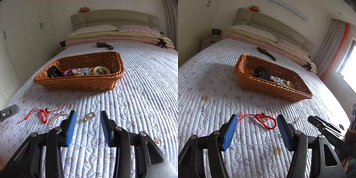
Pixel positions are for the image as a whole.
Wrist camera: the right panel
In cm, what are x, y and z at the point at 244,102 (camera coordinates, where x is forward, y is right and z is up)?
(21.2, -5.7, -3.4)

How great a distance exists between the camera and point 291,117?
0.812 ft

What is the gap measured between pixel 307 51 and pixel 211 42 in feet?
7.058

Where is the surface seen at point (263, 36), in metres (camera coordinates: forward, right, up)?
(1.025, -0.026, 0.741)

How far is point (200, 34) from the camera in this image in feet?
2.998

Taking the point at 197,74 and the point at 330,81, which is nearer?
the point at 197,74

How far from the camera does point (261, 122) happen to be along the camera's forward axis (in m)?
0.183

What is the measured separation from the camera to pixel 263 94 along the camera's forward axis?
0.270 metres

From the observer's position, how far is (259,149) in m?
0.134

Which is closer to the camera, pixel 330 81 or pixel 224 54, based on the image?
pixel 224 54

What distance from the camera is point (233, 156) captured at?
0.103 metres

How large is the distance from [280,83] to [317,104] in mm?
276

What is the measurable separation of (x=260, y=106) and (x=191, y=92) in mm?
191

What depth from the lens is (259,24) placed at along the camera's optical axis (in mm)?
1284

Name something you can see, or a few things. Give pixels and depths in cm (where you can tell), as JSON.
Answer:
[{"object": "red cord bracelet", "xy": [267, 121]}, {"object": "window", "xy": [355, 68]}, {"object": "small gold clasp", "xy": [296, 120], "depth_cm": 24.5}, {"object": "brown wicker basket", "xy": [273, 90], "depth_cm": 25.4}]

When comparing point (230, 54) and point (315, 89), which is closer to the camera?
point (230, 54)

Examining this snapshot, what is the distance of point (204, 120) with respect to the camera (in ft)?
0.410

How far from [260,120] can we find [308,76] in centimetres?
90.3
